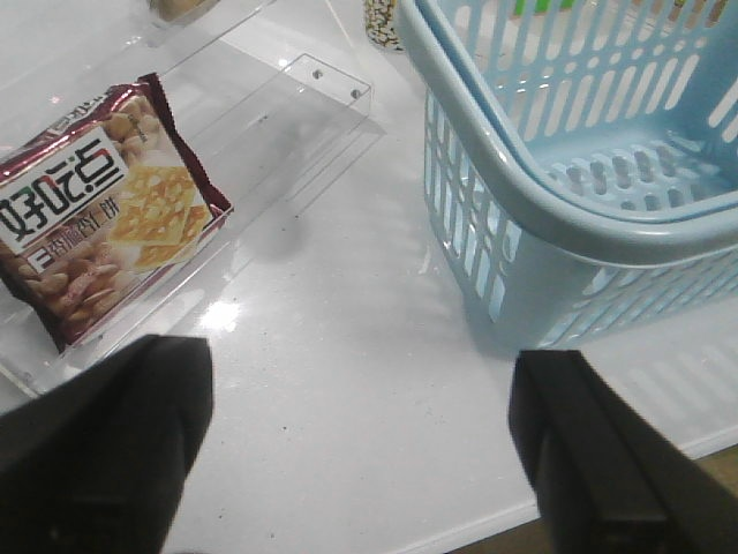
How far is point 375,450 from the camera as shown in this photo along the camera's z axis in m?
0.347

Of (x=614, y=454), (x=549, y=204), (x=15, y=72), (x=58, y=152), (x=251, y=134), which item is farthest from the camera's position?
(x=15, y=72)

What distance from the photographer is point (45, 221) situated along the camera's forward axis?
32.0 cm

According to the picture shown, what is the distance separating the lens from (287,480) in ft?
1.099

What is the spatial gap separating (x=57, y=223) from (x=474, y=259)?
0.250 metres

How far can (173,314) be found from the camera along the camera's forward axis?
0.396m

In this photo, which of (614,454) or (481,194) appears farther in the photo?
(481,194)

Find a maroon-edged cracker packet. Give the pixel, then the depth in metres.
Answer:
[98,215], 0.343 metres

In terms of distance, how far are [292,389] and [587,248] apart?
218 mm

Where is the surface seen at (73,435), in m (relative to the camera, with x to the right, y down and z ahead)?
(-0.039, 0.024, 0.075)

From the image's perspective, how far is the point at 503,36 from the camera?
1.267 feet

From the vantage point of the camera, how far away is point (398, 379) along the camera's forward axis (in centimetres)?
37.4

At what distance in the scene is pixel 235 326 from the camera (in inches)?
15.48

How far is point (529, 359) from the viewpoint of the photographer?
0.337 feet

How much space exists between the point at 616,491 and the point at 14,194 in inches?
12.86

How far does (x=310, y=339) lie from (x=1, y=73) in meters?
0.418

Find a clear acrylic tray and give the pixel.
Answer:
[287,127]

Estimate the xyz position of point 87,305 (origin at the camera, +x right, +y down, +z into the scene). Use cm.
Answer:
(-17.7, 3.4, 35.6)

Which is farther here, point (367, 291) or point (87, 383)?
point (367, 291)
